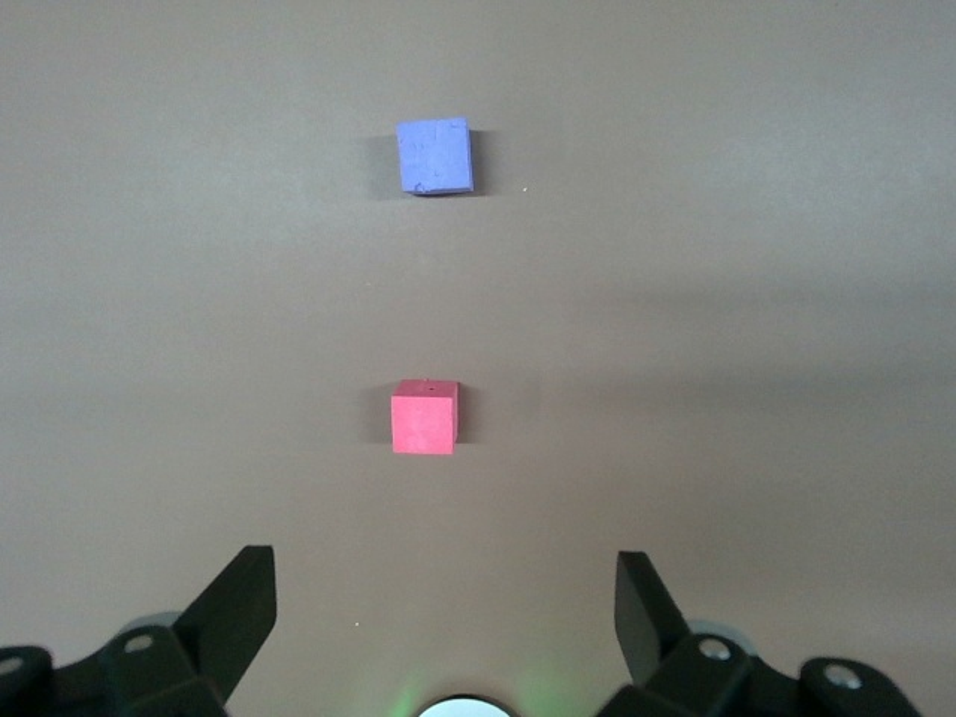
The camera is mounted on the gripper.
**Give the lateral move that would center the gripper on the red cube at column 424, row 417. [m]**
Left 0.05 m.

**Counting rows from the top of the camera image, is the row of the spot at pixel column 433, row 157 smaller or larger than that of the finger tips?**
Smaller.

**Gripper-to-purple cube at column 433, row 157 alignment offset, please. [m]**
Left 0.03 m, up 0.21 m.

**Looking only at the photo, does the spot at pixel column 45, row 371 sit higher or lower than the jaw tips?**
Higher.

